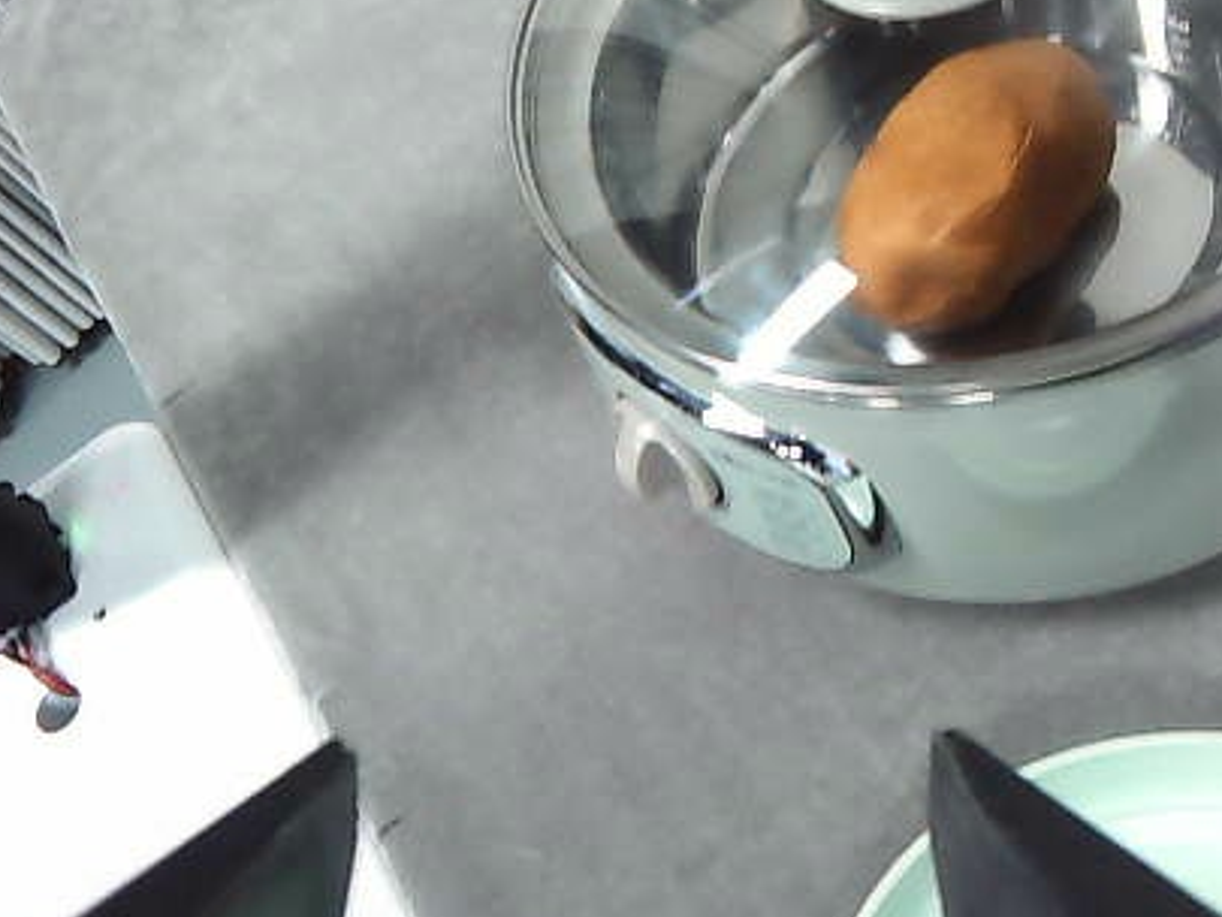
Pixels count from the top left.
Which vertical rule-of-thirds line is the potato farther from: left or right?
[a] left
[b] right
[a] left

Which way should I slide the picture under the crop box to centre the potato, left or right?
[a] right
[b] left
[b] left

